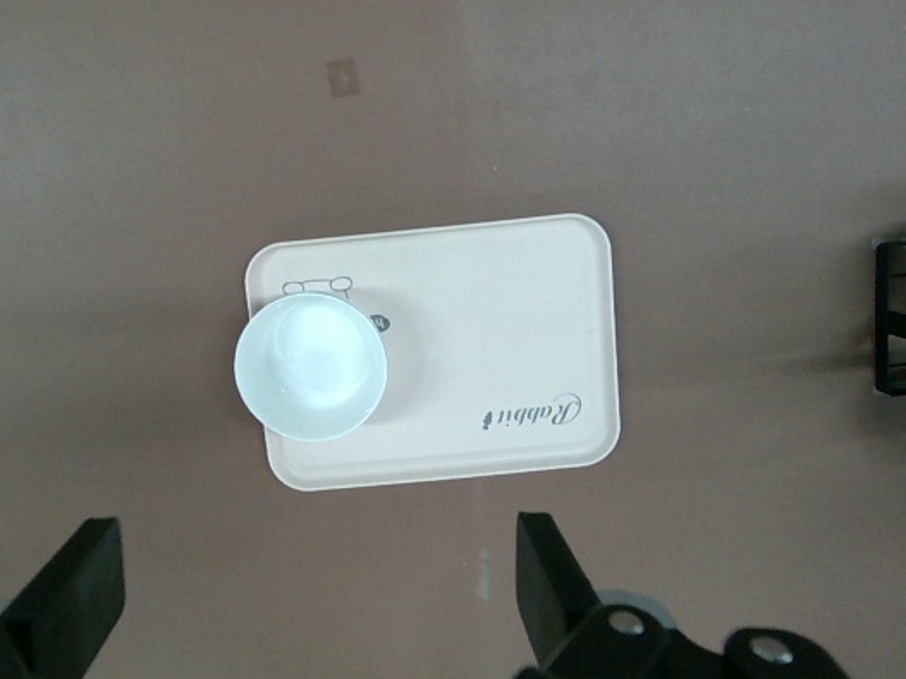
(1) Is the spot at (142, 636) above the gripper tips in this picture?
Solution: No.
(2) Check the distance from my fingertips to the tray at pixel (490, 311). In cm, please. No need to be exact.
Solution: Approximately 42 centimetres.
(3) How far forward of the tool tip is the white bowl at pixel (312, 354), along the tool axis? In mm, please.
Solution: Around 394 millimetres to go.
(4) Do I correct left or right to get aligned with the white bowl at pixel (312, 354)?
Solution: Left, that's it.
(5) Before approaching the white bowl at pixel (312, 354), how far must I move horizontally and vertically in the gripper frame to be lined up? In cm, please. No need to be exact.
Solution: Move 3 centimetres left and 4 centimetres down.
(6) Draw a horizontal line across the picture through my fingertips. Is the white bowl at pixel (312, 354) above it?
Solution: Yes.
